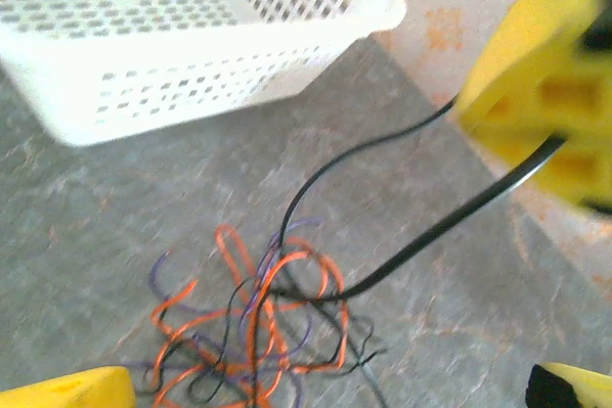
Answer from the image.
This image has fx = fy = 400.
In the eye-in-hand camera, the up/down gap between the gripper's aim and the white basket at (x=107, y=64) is 65 millimetres up.
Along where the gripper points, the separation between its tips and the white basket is 99 millimetres.
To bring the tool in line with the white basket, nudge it left.
